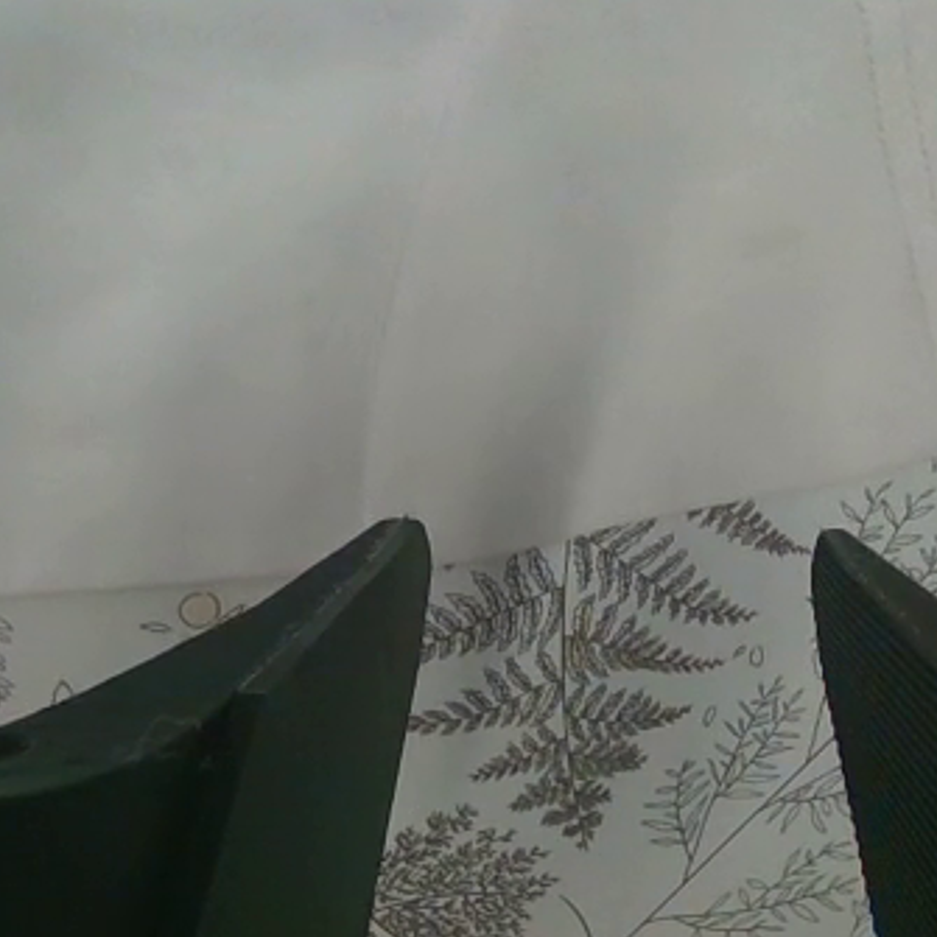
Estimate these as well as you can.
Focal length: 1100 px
distance from fingertips to the white cloth located at column 292, row 138, in centimetres?
Answer: ~8.9 cm
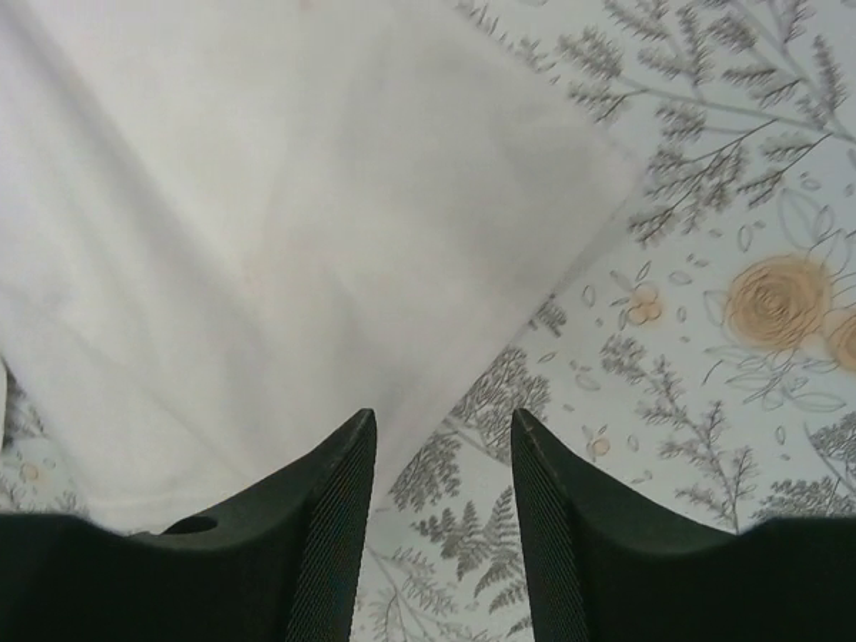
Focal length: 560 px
distance from fingertips to the white cloth located at column 280, row 217, in centimetres?
Answer: ~13.0 cm
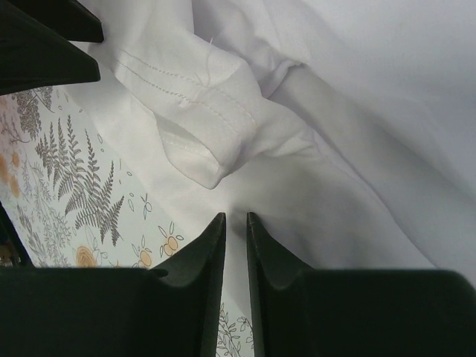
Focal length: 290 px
distance from fingertips to the white cloth located at column 358, row 176, in centimetres?
Answer: ~6.2 cm
